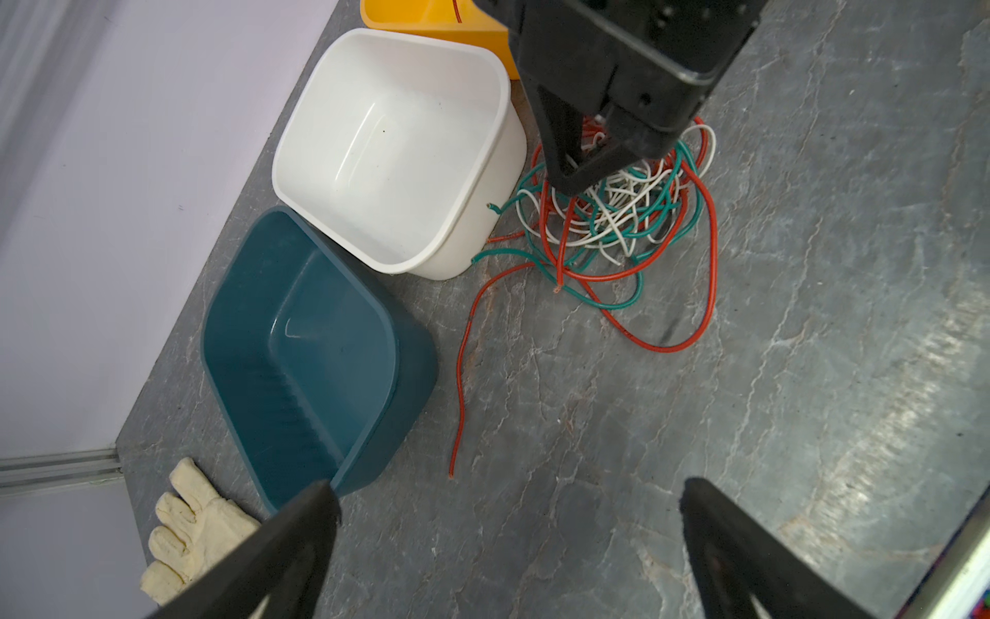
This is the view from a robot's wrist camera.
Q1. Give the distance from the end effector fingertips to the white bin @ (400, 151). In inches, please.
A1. 13.5 inches

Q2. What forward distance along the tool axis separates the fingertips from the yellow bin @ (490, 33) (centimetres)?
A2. 23.4 centimetres

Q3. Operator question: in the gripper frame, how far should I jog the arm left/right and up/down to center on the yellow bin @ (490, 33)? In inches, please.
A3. left: 0.2 inches; up: 5.4 inches

